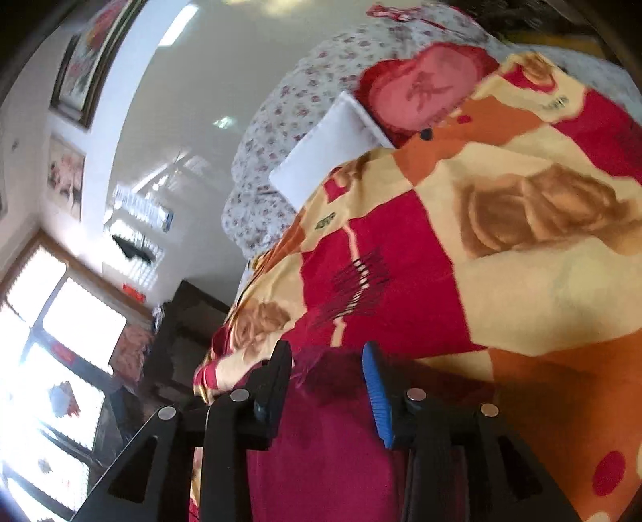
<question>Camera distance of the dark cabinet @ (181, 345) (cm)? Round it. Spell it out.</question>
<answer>Two hundred twenty-three centimetres.</answer>
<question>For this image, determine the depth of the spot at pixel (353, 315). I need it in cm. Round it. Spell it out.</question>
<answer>Twenty-six centimetres.</answer>
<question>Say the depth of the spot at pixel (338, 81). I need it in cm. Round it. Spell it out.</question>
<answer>Fifty-eight centimetres.</answer>
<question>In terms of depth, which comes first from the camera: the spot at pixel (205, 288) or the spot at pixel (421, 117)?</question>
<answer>The spot at pixel (421, 117).</answer>
